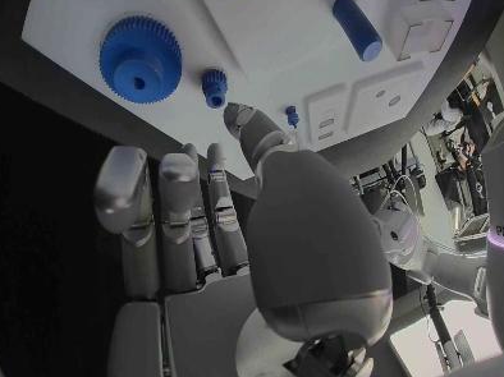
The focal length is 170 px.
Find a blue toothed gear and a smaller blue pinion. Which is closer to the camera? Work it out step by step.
Blue toothed gear: pixel (140, 58), depth ~ 8.4 cm
Smaller blue pinion: pixel (215, 86), depth ~ 12.6 cm
Compare the depths: 8.4 < 12.6
Answer: blue toothed gear
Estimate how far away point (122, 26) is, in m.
0.072
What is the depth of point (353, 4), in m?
0.074
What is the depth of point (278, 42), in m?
0.106
